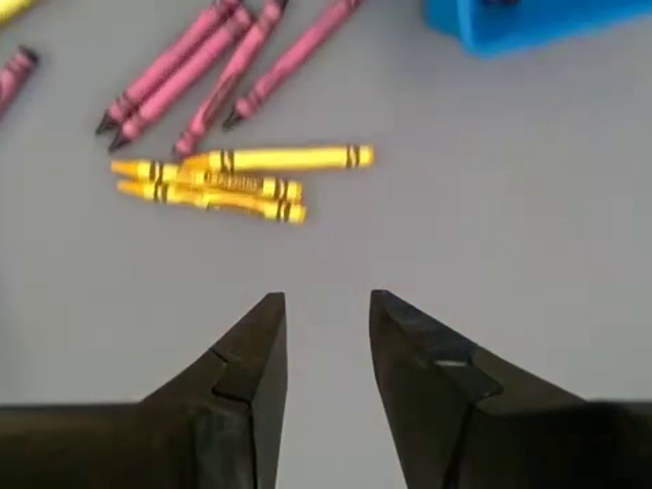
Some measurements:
How far does the camera sit from the point at (155, 253) in m? No need to be exact. Tell me briefly.

0.22 m, roughly.

How far does the camera sit from the point at (397, 315) in m? No need to be exact. Tell me briefly.

0.09 m, roughly.

How far does the camera sit from the point at (359, 323) in m? No need to be exact. Tell me briefly.

0.26 m, roughly.

